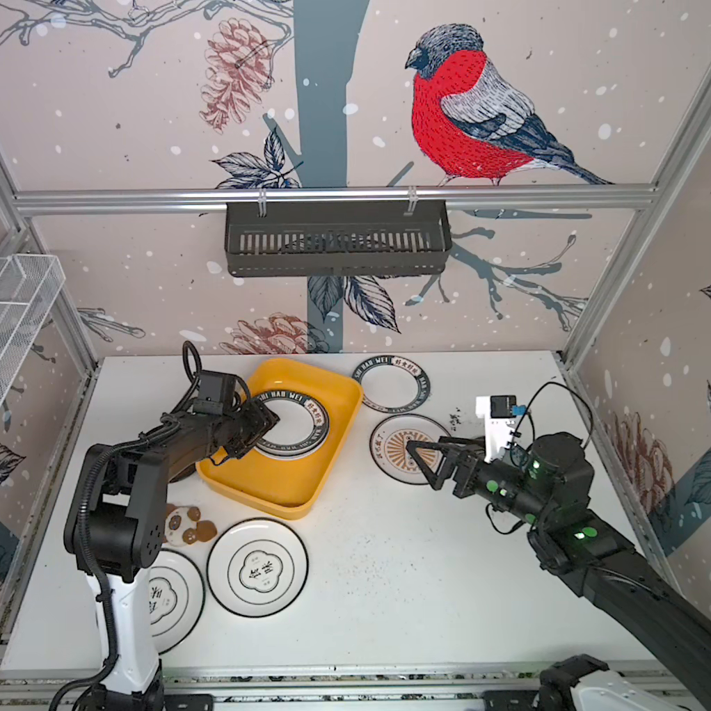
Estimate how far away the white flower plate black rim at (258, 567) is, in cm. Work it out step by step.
Actual size ~ 18.1 cm
Opposite edges: (222, 531), (293, 603)
Apparent size = sqrt((293 - 222)**2 + (603 - 531)**2) = 101 px
Focal length ~ 510 px
Distance = focal length * actual size / apparent size = 510 * 18.1 / 101 = 91.4 cm
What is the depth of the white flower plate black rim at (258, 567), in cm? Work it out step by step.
Actual size ~ 17.3 cm
Opposite edges: (222, 603), (293, 531)
Apparent size = sqrt((293 - 222)**2 + (603 - 531)**2) = 101 px
Distance = focal length * actual size / apparent size = 510 * 17.3 / 101 = 87.4 cm
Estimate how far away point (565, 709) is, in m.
0.656
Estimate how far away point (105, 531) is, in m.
0.540
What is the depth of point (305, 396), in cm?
111.3
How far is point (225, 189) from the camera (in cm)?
95.8
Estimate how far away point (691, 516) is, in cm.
88.0
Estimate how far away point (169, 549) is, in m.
0.909
